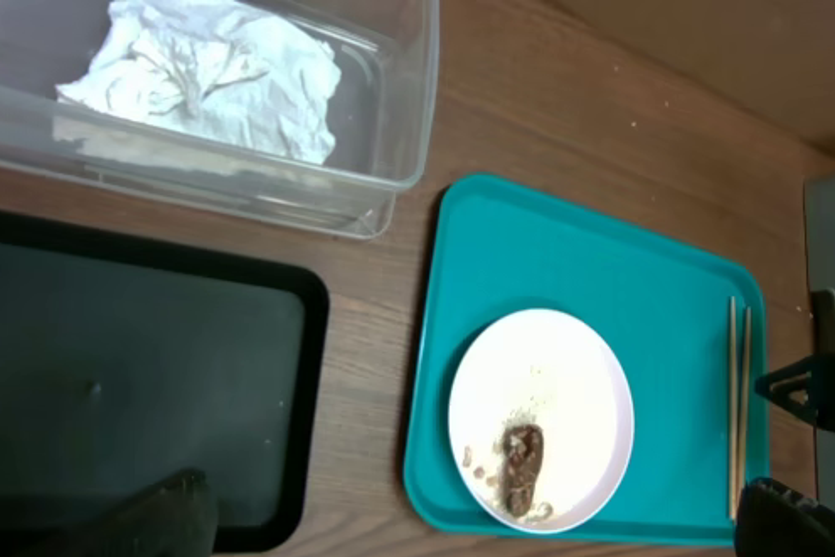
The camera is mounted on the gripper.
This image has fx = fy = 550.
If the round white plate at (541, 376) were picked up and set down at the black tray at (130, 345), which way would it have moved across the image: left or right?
Left.

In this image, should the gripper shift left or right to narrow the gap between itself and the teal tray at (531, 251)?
Right.

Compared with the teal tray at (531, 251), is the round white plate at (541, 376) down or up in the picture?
Down.

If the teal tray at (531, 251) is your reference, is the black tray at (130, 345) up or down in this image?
Down.

